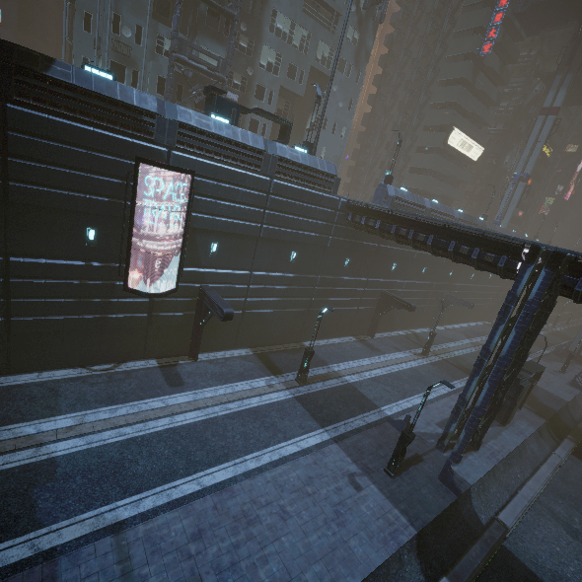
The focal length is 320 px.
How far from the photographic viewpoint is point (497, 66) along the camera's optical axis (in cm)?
4550

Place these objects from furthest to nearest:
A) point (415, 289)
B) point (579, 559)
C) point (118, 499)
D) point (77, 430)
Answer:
1. point (415, 289)
2. point (579, 559)
3. point (77, 430)
4. point (118, 499)

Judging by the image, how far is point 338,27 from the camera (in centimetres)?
3271

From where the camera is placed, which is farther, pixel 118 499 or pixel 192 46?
pixel 192 46

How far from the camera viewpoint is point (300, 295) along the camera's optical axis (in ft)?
79.6

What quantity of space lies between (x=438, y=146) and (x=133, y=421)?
49567 millimetres

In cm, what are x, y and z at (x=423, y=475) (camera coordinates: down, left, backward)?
(926, -665, -1561)

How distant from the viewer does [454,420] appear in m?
17.0

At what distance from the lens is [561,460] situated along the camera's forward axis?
20198mm

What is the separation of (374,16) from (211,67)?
21.9 meters

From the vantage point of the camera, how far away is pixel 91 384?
16.2m

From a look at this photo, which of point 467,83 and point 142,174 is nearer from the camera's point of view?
point 142,174

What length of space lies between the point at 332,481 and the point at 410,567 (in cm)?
400

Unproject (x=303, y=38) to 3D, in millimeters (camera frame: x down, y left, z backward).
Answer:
(-24912, -1257, -31287)

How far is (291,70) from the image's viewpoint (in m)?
31.8

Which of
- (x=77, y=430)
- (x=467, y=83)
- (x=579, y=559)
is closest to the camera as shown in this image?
(x=77, y=430)

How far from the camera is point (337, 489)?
1369cm

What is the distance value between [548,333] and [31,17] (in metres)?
88.6

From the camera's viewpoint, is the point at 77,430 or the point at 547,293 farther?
the point at 547,293

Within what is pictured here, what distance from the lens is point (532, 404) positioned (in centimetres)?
2588

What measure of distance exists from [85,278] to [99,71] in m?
9.49

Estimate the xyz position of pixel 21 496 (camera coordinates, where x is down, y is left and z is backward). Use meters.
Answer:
(6.80, 8.90, -10.61)

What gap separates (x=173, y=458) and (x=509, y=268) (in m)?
17.7
